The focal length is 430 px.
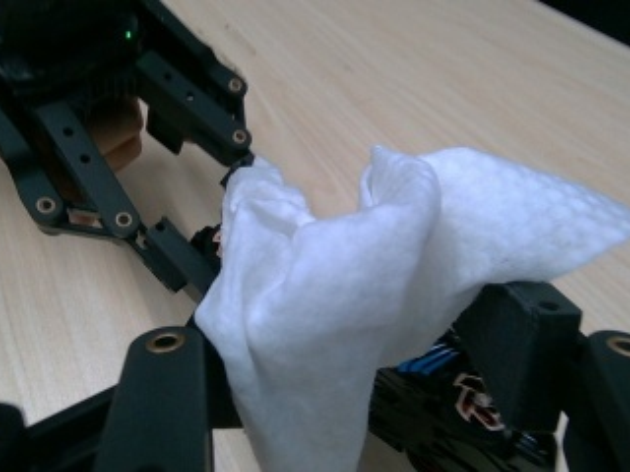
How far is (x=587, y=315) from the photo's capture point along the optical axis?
20.7cm

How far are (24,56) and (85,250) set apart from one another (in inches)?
4.27

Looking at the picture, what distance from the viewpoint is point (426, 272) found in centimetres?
7.9

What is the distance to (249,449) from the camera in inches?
6.50

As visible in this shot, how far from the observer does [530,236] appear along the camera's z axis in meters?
0.08

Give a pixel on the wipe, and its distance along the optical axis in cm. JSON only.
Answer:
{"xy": [353, 286], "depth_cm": 6.7}

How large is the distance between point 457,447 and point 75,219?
14.3cm

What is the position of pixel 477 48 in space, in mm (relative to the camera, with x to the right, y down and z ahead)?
(144, -167, 374)

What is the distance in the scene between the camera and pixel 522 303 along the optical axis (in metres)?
0.07

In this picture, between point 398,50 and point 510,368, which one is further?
point 398,50

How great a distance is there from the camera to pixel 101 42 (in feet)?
0.49

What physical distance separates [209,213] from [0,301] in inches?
4.13

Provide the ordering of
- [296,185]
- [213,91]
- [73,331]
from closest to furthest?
[213,91] < [73,331] < [296,185]

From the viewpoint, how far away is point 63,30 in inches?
5.66

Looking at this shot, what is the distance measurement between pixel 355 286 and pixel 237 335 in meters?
0.02

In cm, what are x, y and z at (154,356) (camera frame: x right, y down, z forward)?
(-2.5, 1.9, 6.6)

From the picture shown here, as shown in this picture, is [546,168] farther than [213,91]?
Yes

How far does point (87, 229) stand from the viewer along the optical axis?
14.4 centimetres
